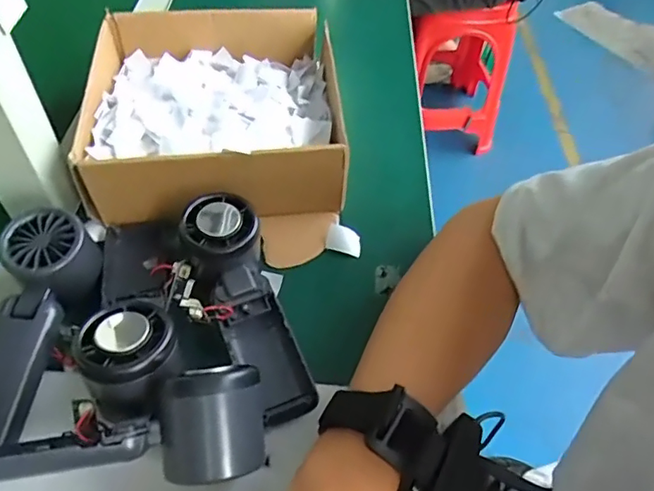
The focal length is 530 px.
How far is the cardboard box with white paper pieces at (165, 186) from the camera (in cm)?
46.8
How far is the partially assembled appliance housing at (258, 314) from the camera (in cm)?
36.2
